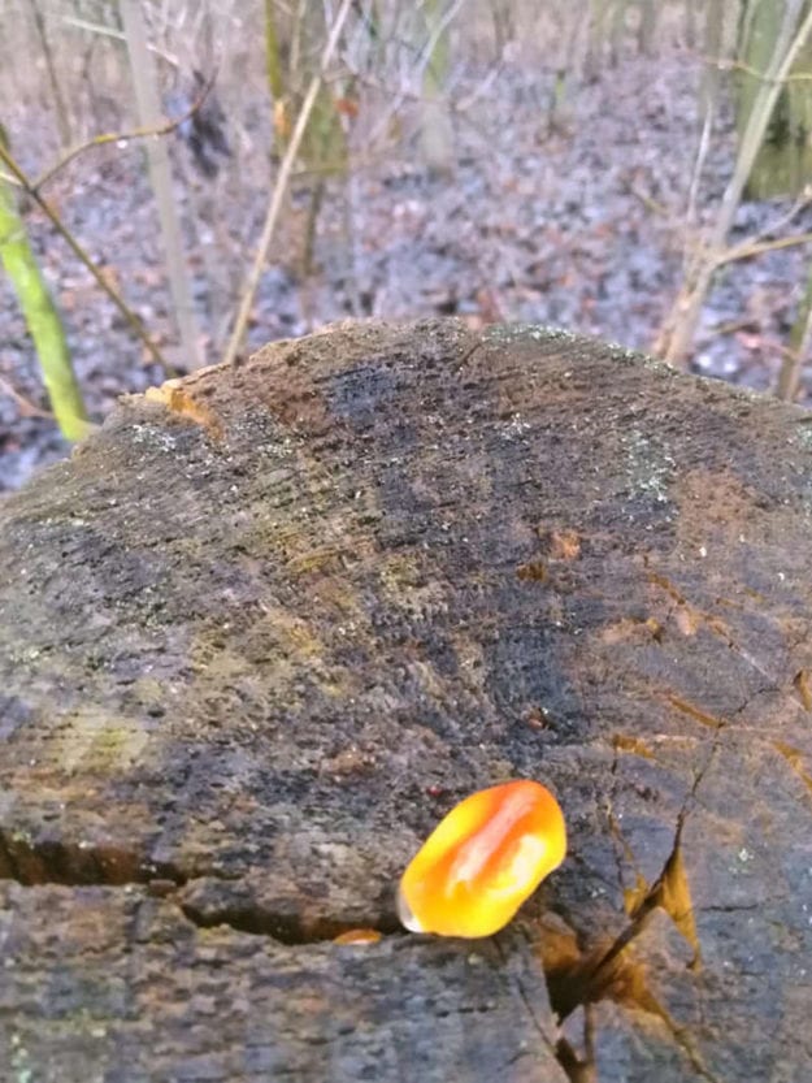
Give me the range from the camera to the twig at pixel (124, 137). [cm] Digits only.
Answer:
143
